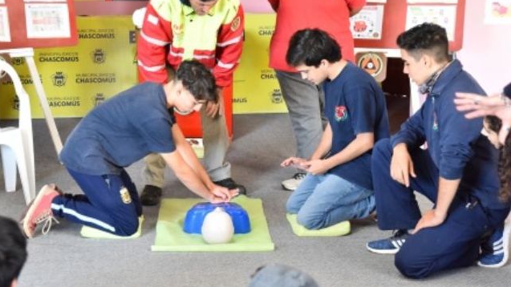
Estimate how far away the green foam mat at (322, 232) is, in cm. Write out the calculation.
Endpoints: (289, 224), (350, 231)
True size ≈ 28.5 cm
Apparent size = √((350 - 289)² + (231 - 224)²) = 61 px
Focal length ≈ 740 px
Depth = focal length × true size / apparent size = 740 × 28.5 / 61 = 345.7 cm
